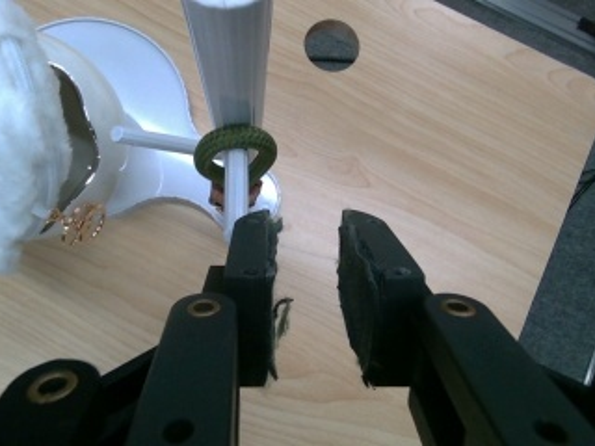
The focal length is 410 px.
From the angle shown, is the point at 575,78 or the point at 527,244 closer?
the point at 527,244

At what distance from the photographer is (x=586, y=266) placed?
1.06 meters

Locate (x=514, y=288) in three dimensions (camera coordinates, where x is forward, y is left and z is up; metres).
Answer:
(0.354, -0.184, -0.056)

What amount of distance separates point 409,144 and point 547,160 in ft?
0.41

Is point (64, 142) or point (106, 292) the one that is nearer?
point (64, 142)

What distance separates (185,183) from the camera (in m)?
0.32

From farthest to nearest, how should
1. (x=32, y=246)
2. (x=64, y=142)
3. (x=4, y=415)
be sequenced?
(x=32, y=246) → (x=64, y=142) → (x=4, y=415)

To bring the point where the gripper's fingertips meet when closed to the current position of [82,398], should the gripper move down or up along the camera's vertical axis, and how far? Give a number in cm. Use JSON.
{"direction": "down", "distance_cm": 1.7}

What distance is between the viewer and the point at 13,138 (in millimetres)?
168

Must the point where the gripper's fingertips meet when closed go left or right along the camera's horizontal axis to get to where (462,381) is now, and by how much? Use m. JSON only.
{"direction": "right", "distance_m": 0.020}

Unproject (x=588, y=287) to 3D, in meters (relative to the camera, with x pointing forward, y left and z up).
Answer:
(1.059, -0.733, -0.162)

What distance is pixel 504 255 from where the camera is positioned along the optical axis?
357mm

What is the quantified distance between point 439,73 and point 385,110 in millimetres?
63

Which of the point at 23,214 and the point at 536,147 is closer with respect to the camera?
the point at 23,214

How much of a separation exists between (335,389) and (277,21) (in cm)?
31.8

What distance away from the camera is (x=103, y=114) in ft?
0.78

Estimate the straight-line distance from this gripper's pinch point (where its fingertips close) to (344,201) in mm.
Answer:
237

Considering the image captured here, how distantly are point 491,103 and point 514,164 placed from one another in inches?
2.31

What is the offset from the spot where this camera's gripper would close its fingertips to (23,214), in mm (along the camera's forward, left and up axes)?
(80, 139, 11)

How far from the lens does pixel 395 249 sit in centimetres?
8.7

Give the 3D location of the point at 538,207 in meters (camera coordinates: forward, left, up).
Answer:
(0.365, -0.210, 0.014)

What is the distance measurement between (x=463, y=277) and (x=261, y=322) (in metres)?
0.31

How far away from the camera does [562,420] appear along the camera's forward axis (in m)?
0.05

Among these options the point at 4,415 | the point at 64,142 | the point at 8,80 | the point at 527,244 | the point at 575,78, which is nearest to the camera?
the point at 4,415

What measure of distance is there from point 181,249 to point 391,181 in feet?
0.61

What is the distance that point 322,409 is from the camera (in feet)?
1.06

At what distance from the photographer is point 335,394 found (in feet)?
1.07
